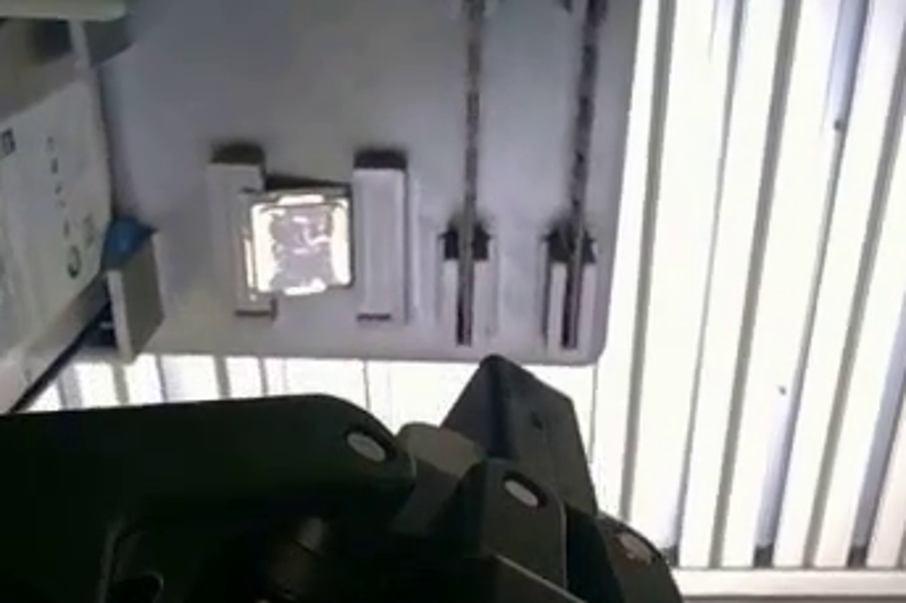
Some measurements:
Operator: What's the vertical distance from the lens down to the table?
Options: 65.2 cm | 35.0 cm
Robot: 35.0 cm
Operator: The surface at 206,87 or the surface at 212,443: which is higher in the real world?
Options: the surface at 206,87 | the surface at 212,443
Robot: the surface at 212,443
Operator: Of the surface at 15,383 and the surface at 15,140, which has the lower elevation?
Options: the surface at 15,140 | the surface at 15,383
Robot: the surface at 15,140
